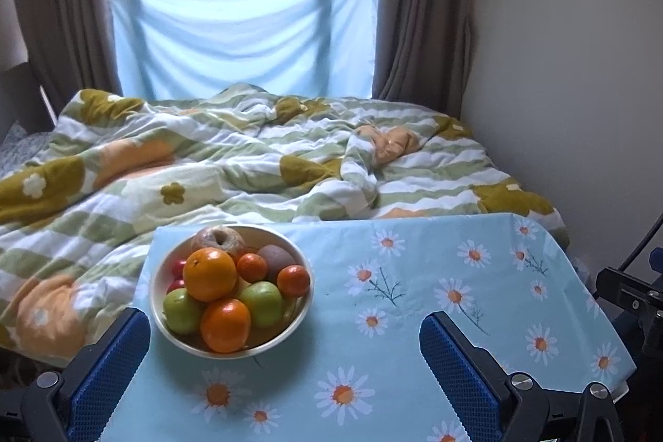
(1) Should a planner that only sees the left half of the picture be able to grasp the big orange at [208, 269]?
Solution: yes
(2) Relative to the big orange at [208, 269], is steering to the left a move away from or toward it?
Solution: toward
